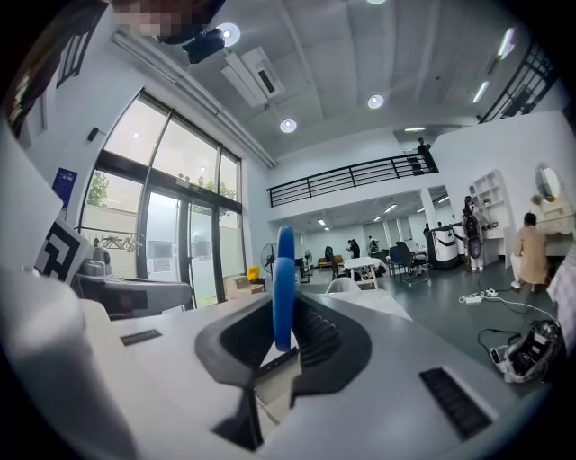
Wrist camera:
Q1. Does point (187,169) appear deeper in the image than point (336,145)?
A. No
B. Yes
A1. A

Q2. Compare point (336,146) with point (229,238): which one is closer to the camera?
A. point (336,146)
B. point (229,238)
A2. B

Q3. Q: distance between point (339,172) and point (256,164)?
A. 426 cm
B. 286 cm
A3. B

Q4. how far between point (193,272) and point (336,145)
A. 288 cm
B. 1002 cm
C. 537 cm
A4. C

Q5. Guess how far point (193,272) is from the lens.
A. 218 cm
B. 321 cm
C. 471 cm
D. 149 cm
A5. A

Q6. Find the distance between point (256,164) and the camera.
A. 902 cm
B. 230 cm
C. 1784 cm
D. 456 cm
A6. D

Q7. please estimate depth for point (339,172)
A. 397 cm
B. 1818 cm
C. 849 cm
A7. A

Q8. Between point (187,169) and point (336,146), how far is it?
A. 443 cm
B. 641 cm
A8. A

